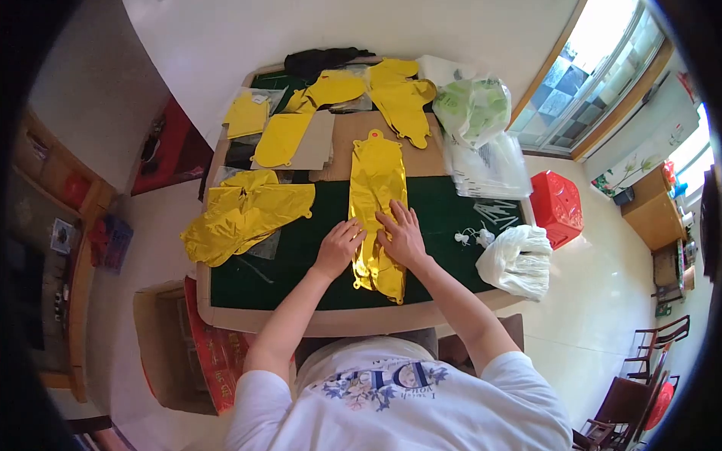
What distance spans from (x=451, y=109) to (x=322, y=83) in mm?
438

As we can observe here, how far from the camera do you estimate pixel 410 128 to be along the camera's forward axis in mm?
631

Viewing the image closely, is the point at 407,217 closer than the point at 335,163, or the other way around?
the point at 407,217

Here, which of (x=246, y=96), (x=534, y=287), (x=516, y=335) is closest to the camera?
(x=534, y=287)

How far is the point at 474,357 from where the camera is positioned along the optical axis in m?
0.308

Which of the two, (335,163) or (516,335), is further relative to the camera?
(516,335)

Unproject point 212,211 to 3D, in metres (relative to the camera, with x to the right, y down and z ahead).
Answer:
(-0.377, -0.034, 0.506)

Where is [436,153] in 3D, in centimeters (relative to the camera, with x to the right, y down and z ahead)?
(21.2, -20.2, 60.9)

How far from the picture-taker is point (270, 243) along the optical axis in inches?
20.11

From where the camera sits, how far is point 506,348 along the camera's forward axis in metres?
0.280

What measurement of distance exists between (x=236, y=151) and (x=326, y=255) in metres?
1.047

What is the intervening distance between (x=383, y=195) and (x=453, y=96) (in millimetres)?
413

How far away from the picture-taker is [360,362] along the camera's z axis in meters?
0.357

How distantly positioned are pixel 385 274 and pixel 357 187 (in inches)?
8.60

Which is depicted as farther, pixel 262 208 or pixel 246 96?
pixel 246 96

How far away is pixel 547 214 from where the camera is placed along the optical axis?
3.125 ft

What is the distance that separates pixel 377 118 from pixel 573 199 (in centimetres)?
112.7

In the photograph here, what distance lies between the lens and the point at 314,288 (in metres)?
0.437

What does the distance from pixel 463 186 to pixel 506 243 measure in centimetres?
18.9

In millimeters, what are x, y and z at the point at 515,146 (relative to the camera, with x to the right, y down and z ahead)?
(492, -252, 596)

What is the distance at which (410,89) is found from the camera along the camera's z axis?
677mm

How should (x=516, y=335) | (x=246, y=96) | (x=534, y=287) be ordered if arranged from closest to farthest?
1. (x=534, y=287)
2. (x=246, y=96)
3. (x=516, y=335)

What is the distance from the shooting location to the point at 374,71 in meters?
0.713
